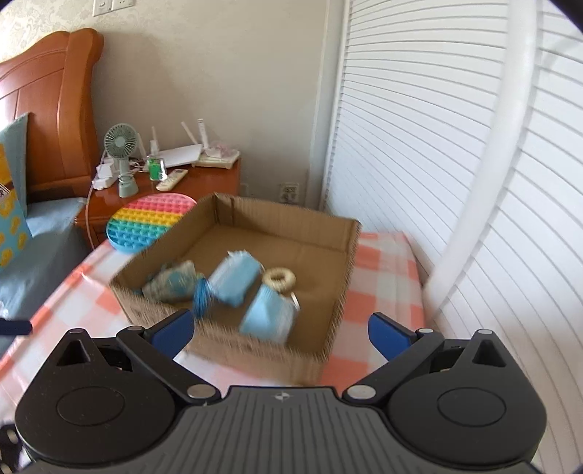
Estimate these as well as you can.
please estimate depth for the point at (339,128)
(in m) Maybe 0.860 m.
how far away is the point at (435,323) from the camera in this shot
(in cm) The depth is 35.4 cm.
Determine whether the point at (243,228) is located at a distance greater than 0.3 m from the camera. yes
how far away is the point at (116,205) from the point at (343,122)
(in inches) Somewhere around 29.7 in.
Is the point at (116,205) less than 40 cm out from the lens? no
